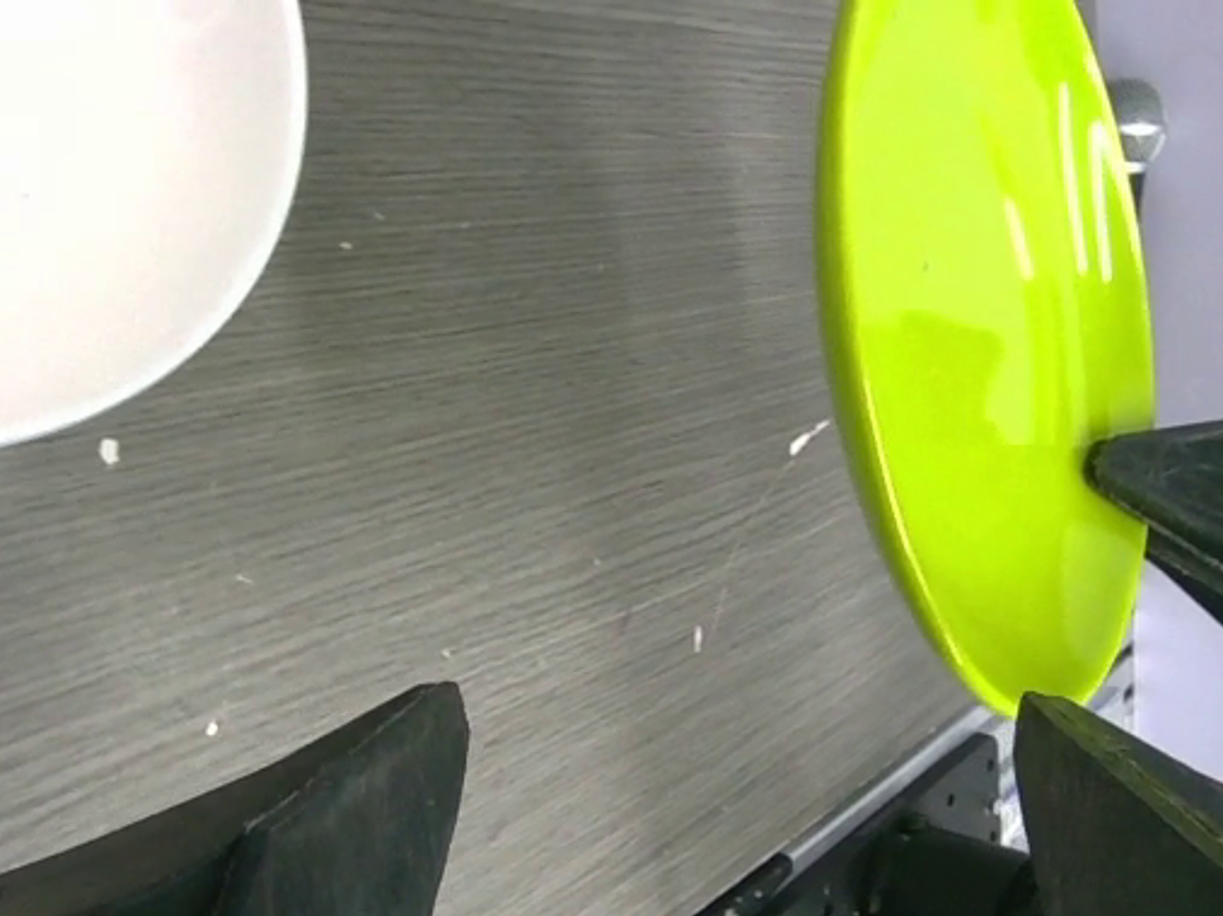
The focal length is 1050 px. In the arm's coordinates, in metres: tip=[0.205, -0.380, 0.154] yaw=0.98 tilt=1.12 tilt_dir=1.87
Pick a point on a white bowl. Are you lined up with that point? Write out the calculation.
White bowl: pixel (18, 158)
Where the gripper would land, going straight down: (249, 628)
Error right in the image ≈ -0.060 m
Error up in the image ≈ 0.077 m
Image right, in the arm's axes = (cos(yaw), sin(yaw)) = (cos(0.98), sin(0.98)) = (0.557, 0.830)
Image up, in the arm's axes = (-sin(yaw), cos(yaw)) = (-0.830, 0.557)
Move = error right × image right + error up × image up = -0.060 × (0.557, 0.830) + 0.077 × (-0.830, 0.557) = (-0.097, -0.007) m
Goal = tip + move = (0.205, -0.380) + (-0.097, -0.007) = (0.108, -0.387) m
Length of the move = √((-0.097)² + (-0.007)²) = 0.097 m
Lined up (within 0.02 m)? 0.097 ≥ 0.02, so no
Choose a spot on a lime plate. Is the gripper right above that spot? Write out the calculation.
Lime plate: pixel (977, 223)
Where the gripper would land, going straight down: (249, 628)
Error right in the image ≈ 0.090 m
Error up in the image ≈ 0.087 m
Image right, in the arm's axes = (cos(yaw), sin(yaw)) = (cos(0.98), sin(0.98)) = (0.557, 0.830)
Image up, in the arm's axes = (-sin(yaw), cos(yaw)) = (-0.830, 0.557)
Move = error right × image right + error up × image up = 0.090 × (0.557, 0.830) + 0.087 × (-0.830, 0.557) = (-0.022, 0.123) m
Goal = tip + move = (0.205, -0.380) + (-0.022, 0.123) = (0.183, -0.257) m
Length of the move = √((-0.022)² + 0.123²) = 0.125 m
Lined up (within 0.02 m)? 0.125 ≥ 0.02, so no
